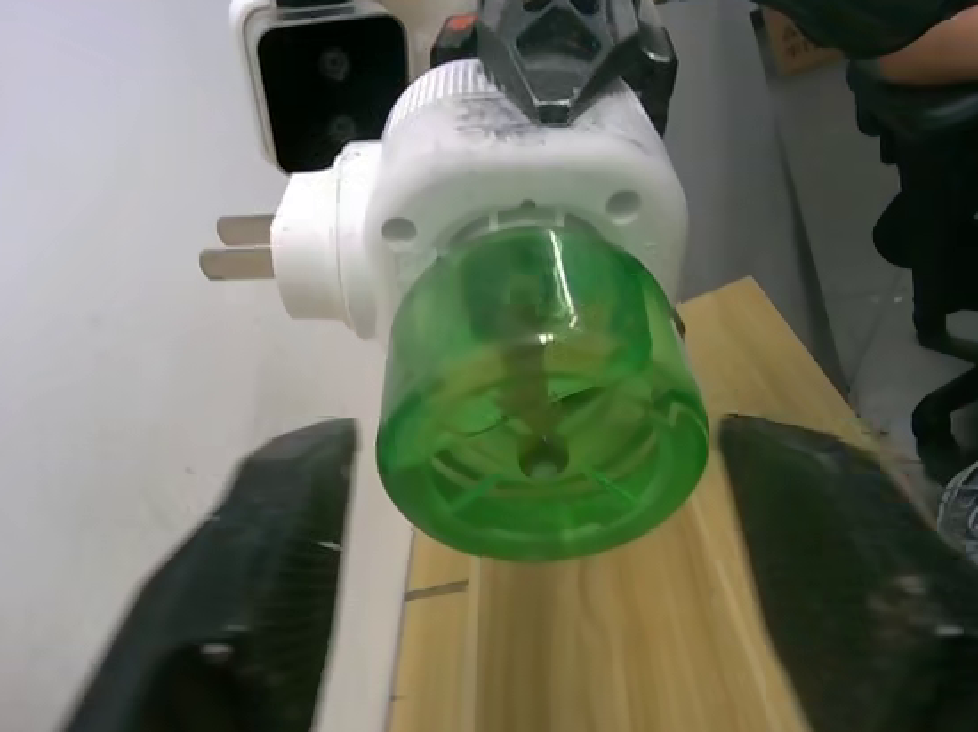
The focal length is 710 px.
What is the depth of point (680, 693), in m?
0.318
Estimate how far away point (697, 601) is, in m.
0.348
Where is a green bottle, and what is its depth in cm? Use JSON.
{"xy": [543, 420], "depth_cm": 9.0}
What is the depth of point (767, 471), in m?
0.087
